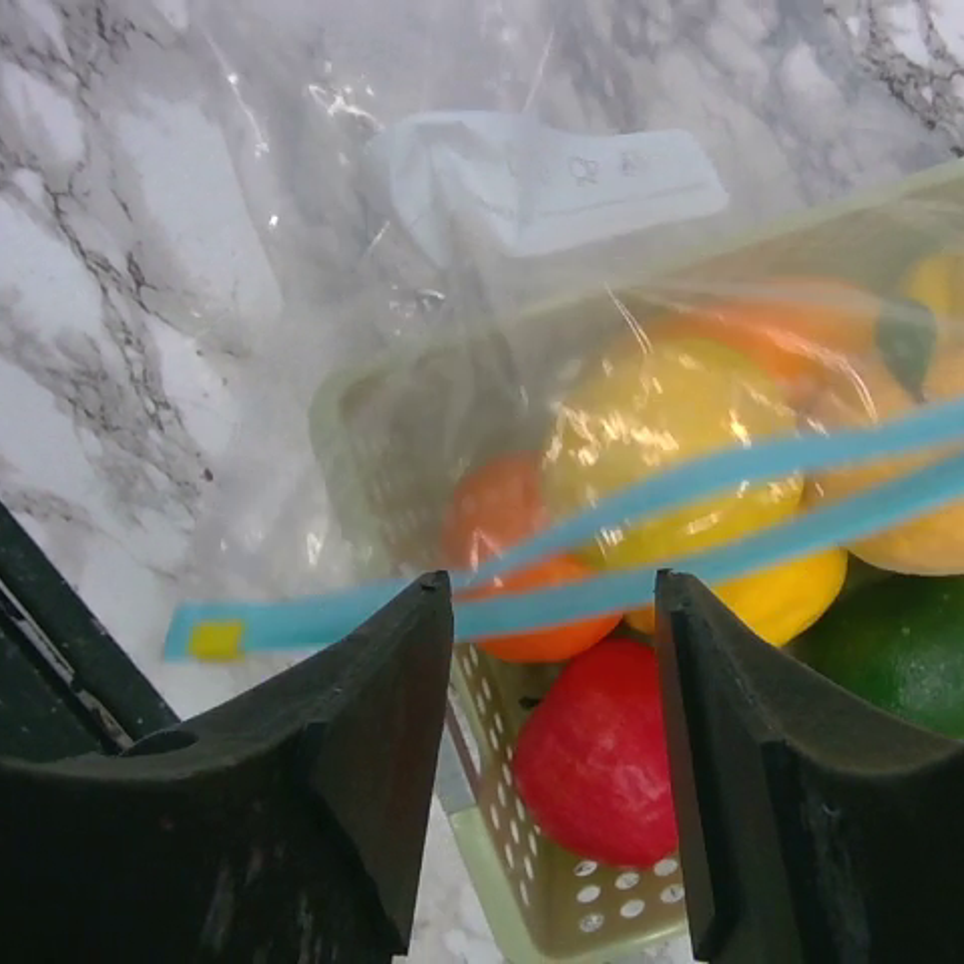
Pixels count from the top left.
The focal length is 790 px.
(1) To tow the dark green fruit at pixel (932, 651) closer to the centre of the photo, which side of it should the rope be tied to, left or right?
Solution: Left
(2) If the dark green fruit at pixel (932, 651) gets towed away from the middle of the image, which side goes first, right or left?
Solution: Right
